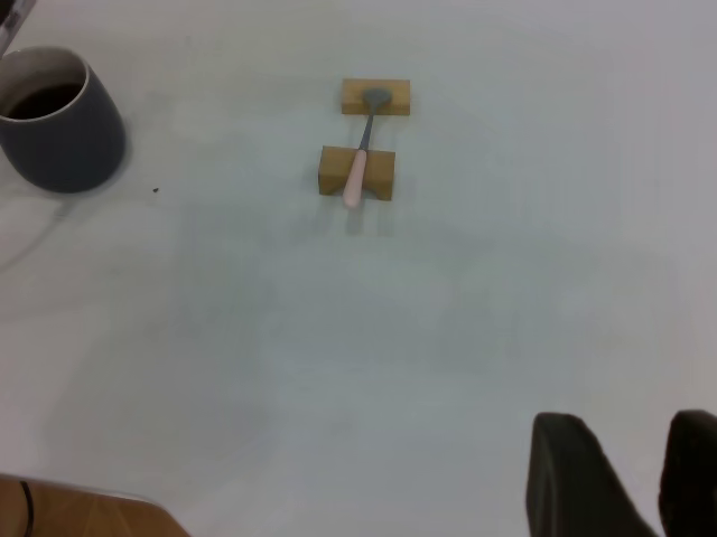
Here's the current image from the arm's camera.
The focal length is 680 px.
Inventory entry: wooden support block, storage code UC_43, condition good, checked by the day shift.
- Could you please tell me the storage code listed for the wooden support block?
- UC_43
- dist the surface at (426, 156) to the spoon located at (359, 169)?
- 0.079 metres
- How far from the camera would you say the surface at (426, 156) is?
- 0.585 metres
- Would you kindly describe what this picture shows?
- A pale tabletop holds a small spoon-like utensil with a pink handle resting across two wooden blocks, with a dark cup at the upper left and black gripper fingers at the lower right.
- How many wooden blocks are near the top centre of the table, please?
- There are two wooden blocks.
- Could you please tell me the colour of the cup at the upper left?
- Dark grey
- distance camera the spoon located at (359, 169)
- 0.535 metres
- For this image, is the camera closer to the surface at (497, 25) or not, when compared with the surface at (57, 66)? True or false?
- false
